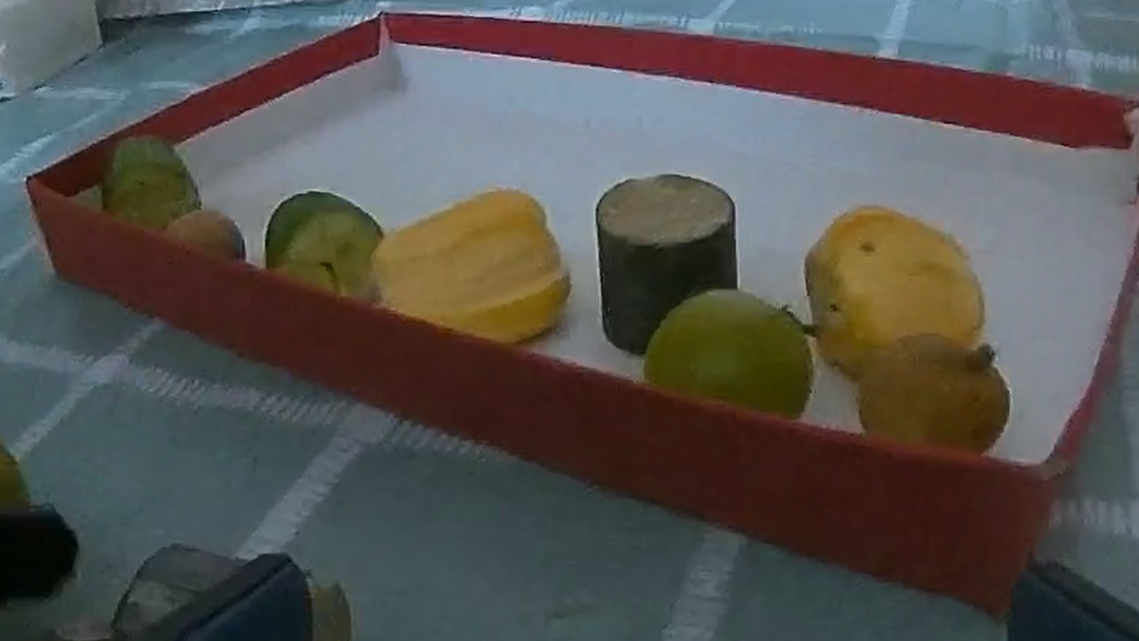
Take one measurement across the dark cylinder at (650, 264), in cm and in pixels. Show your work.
Actual size: about 3.3 cm
Opposite edges: (599, 268), (736, 259)
Size in pixels = sqrt((736 - 599)^2 + (268 - 259)^2) = 137 px
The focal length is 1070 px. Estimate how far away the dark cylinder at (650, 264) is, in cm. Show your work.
Distance from the camera = focal length * actual size / size in pixels = 1070 * 3.3 / 137 = 25.8 cm
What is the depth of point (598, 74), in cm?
39.9
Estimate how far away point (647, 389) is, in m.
0.20
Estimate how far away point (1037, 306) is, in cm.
27.1
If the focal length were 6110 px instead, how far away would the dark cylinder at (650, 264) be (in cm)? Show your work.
Distance from the camera = focal length * actual size / size in pixels = 6110 * 3.3 / 137 = 147.2 cm
